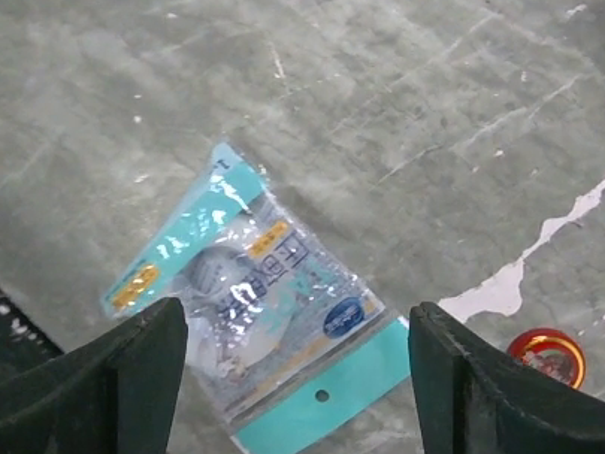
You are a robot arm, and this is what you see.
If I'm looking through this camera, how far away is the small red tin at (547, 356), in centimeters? about 19.2 centimeters
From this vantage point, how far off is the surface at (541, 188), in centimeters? about 19.2 centimeters
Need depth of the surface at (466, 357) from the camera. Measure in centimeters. about 10.0 centimeters
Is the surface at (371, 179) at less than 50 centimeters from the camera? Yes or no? yes
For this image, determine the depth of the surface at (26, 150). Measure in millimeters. about 206 millimeters
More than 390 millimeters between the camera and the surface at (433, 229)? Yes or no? no
